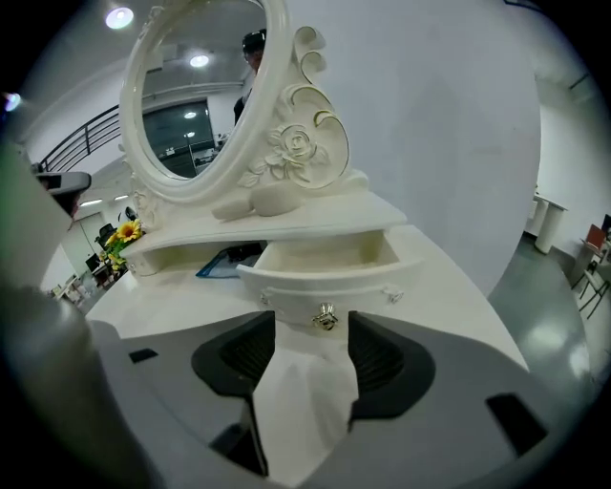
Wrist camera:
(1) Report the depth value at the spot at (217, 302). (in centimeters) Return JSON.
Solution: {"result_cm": 19.3}
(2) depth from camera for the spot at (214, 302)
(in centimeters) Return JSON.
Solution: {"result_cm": 19.3}
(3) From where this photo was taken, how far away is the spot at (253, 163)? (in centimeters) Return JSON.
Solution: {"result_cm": 24.0}
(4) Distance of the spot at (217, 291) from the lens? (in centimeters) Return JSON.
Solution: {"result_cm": 21.3}
